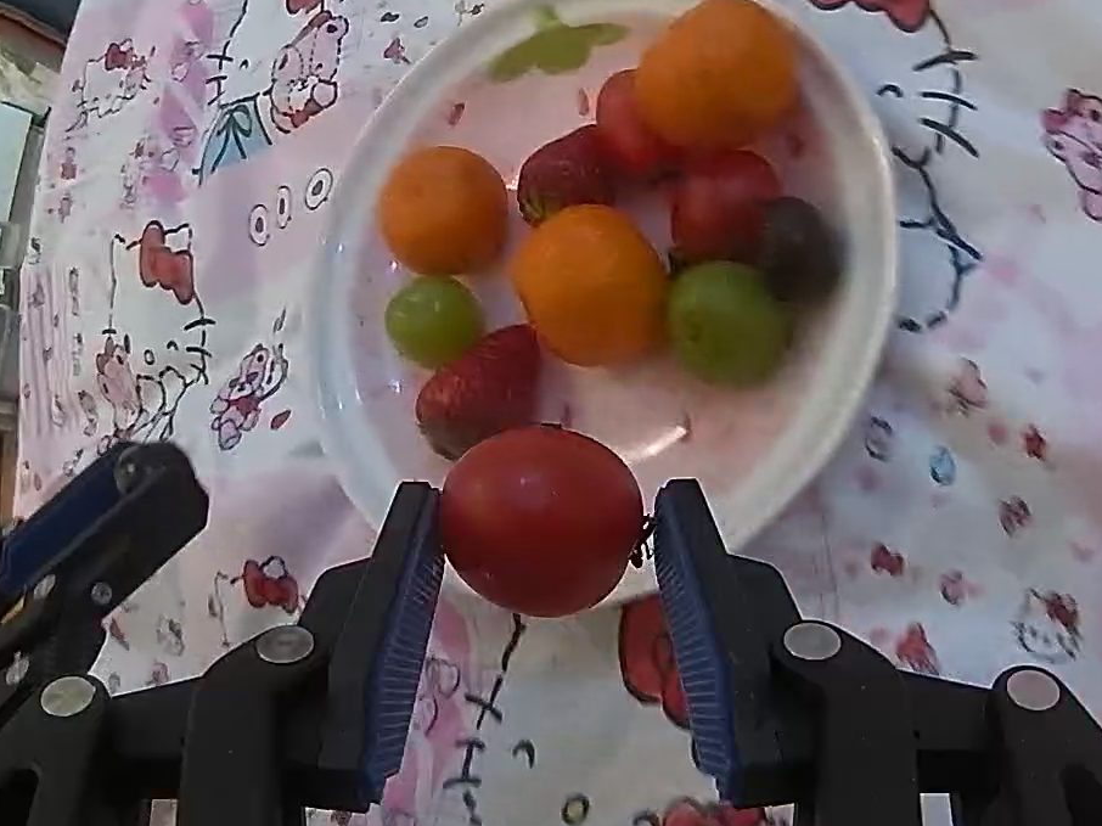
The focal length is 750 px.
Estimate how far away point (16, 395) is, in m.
1.307
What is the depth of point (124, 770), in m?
0.061
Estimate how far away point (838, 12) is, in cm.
19.5
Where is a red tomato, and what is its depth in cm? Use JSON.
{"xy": [541, 517], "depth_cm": 11.0}
